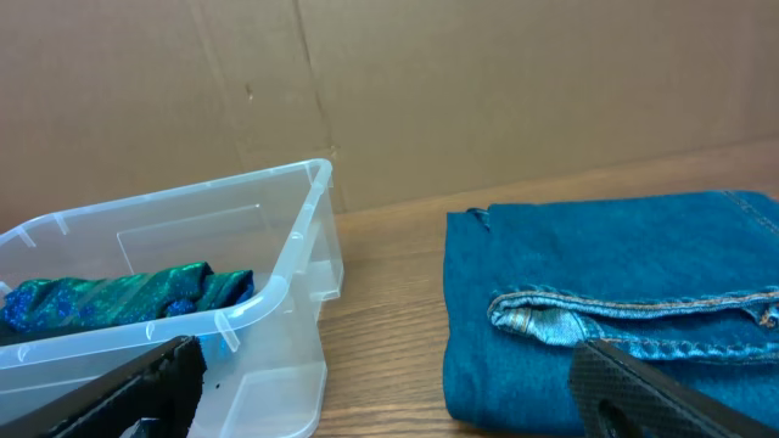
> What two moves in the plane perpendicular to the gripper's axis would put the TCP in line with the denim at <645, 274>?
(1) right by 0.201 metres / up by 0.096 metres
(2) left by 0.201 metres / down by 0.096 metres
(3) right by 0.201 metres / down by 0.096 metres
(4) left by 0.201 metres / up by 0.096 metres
3
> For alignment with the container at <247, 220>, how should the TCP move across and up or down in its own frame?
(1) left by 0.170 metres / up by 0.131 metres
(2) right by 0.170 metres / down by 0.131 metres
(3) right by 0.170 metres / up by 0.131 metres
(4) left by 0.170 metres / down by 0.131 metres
4
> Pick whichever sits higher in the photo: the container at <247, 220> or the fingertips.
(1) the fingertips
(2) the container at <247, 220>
2
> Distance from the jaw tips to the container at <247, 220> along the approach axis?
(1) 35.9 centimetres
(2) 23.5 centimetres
1
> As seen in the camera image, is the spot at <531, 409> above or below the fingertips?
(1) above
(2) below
2
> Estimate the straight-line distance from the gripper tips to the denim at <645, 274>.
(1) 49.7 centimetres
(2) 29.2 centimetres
2
